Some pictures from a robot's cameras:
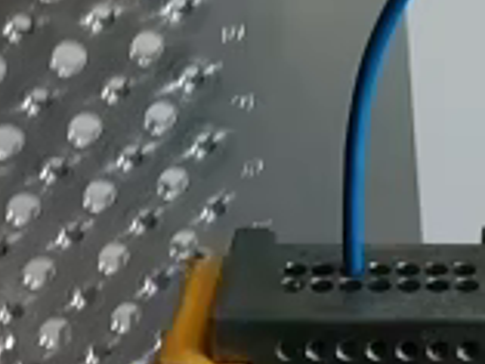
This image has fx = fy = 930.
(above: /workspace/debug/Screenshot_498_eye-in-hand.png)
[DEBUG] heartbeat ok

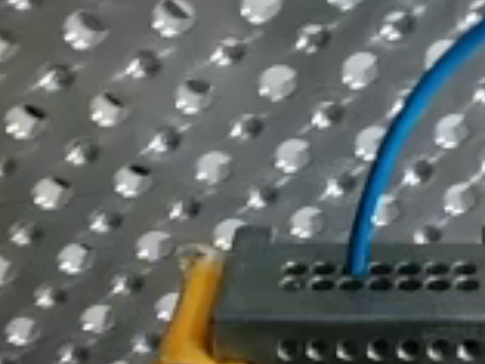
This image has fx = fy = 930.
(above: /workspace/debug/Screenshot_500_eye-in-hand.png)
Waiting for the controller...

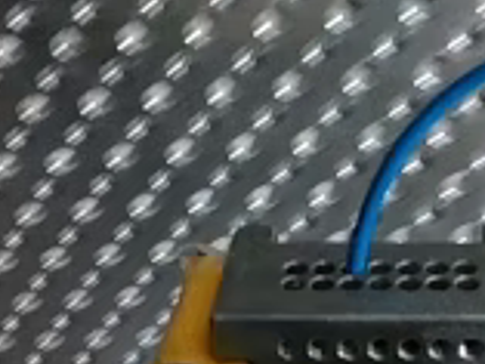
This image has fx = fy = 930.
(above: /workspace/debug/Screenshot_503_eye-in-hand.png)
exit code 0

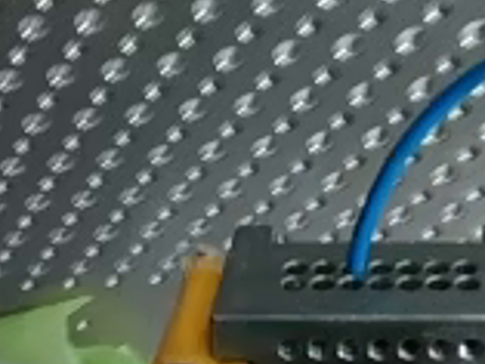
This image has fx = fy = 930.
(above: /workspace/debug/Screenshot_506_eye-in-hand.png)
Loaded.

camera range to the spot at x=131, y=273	400 mm.
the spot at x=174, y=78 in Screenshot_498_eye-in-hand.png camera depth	254 mm.
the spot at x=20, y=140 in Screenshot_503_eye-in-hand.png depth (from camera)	295 mm.
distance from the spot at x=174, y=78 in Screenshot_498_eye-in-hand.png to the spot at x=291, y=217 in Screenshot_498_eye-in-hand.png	55 mm.
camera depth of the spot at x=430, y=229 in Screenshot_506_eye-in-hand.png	343 mm.
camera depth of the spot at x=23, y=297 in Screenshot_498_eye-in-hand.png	273 mm.
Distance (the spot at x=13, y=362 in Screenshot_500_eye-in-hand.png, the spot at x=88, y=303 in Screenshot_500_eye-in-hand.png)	29 mm.
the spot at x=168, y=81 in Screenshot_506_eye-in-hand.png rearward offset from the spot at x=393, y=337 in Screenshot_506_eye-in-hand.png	208 mm.
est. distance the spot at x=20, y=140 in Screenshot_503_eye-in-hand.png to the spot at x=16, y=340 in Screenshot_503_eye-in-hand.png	98 mm.
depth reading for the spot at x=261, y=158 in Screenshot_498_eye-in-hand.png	267 mm.
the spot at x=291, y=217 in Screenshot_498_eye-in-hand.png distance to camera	275 mm.
